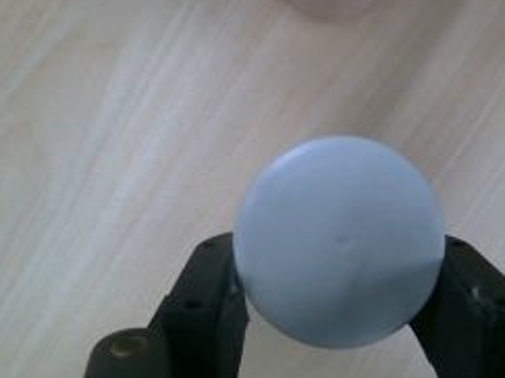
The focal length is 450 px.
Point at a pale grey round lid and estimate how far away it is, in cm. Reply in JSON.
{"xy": [339, 233], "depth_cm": 8.4}
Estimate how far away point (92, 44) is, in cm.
19.4
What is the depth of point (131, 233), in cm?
20.9
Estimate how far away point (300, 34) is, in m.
0.203
